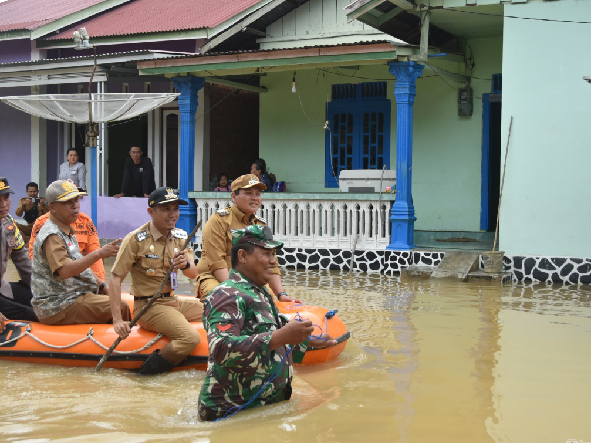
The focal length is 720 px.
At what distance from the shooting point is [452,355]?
637 cm

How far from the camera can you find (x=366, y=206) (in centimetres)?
1240

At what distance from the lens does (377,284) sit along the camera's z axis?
430 inches

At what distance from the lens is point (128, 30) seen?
1543 centimetres

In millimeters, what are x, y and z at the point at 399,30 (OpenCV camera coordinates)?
(1818, -3348, 12600)

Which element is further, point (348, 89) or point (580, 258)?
point (348, 89)

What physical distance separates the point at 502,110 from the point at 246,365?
844cm

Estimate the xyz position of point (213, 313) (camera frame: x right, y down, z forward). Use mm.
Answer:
(-458, 513, 4013)

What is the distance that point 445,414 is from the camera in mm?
4712

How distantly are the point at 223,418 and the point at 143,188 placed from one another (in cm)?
1120

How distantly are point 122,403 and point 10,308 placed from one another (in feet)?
7.14

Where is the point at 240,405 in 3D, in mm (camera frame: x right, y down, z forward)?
(-322, 1086, 4245)

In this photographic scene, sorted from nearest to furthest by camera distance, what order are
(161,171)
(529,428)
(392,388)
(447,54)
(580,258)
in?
(529,428)
(392,388)
(580,258)
(447,54)
(161,171)

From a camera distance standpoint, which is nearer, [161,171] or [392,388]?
[392,388]

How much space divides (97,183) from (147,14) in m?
4.46

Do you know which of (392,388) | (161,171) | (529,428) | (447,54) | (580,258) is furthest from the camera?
(161,171)

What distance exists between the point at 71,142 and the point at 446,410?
47.5 ft

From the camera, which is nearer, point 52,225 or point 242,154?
point 52,225

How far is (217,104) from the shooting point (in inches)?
594

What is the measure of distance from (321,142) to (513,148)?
4.61 metres

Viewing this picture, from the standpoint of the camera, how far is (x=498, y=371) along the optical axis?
578cm

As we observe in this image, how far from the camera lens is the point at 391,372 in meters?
5.78

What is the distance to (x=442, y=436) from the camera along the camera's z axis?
4.31m
